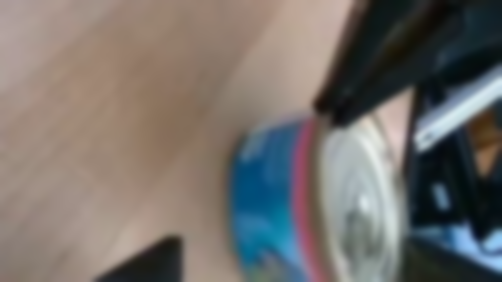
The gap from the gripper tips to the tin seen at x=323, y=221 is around 3 centimeters.
